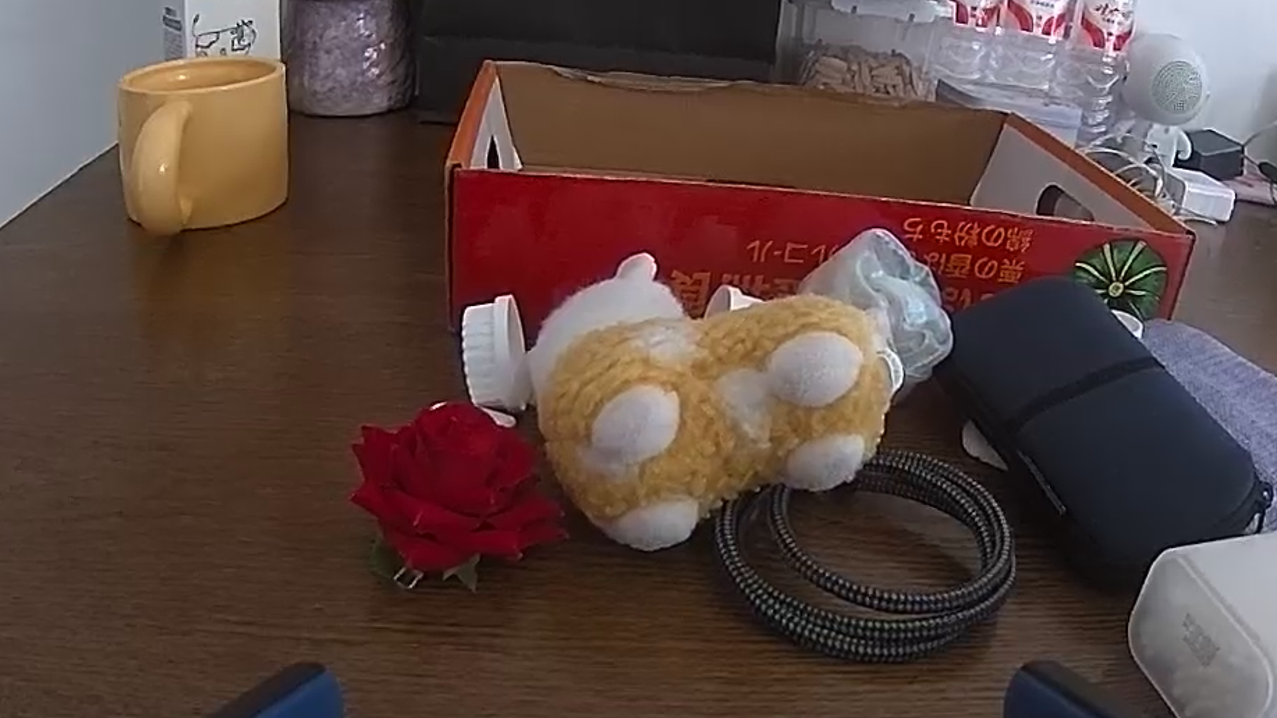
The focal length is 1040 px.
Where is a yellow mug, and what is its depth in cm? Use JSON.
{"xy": [202, 141], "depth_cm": 48.0}
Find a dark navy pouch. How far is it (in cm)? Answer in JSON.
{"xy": [1093, 426], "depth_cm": 33.1}
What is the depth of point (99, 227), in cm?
50.0
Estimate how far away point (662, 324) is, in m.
0.300
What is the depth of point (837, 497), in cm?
34.4
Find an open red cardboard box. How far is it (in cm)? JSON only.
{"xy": [794, 238], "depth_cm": 41.1}
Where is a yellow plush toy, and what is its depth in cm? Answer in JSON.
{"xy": [717, 412], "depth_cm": 28.6}
